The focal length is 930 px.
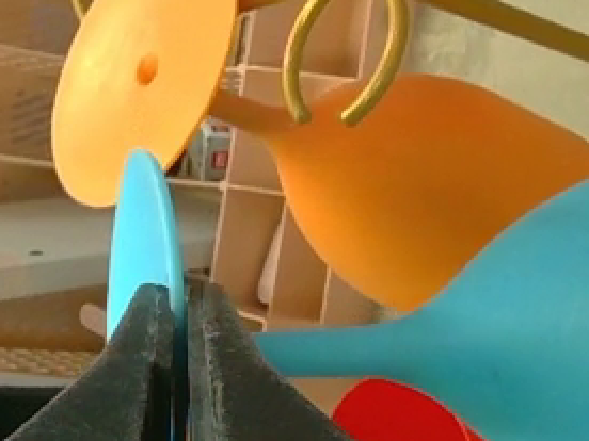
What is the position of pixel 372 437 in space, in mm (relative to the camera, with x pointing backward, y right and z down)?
(-417, 33, 96)

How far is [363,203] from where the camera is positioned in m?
0.28

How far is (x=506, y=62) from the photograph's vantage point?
57.2cm

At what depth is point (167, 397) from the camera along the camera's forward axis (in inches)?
3.95

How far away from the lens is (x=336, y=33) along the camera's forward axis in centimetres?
66.4

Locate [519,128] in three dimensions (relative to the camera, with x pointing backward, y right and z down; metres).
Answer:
(-0.297, 0.069, -0.029)

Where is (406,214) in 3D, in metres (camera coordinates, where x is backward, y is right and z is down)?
(-0.278, 0.032, -0.002)

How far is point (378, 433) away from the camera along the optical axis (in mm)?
417

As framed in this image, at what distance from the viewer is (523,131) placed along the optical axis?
0.974 feet

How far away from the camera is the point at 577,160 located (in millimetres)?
310

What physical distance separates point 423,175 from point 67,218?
45.6 cm

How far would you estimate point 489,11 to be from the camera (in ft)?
1.11

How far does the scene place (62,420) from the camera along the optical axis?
88mm

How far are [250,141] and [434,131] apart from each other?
0.35m

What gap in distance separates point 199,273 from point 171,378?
1.725 feet
